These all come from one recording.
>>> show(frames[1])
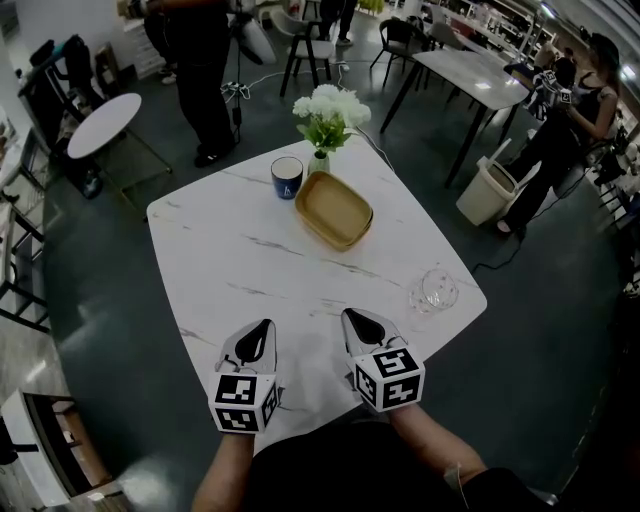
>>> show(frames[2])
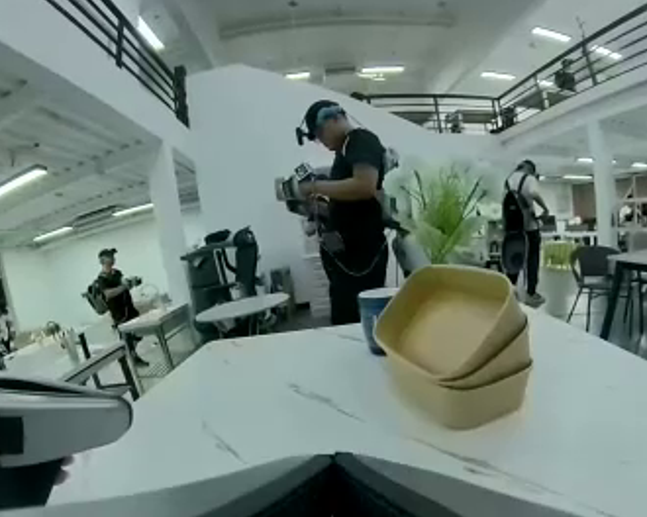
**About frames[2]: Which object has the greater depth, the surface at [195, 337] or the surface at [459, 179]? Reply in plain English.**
I'd go with the surface at [195, 337].

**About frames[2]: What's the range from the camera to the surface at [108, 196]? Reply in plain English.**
Approximately 4.16m.

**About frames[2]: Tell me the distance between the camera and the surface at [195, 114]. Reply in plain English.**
3.97m.

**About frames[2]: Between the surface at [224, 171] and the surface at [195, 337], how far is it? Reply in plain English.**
About 2.19m.

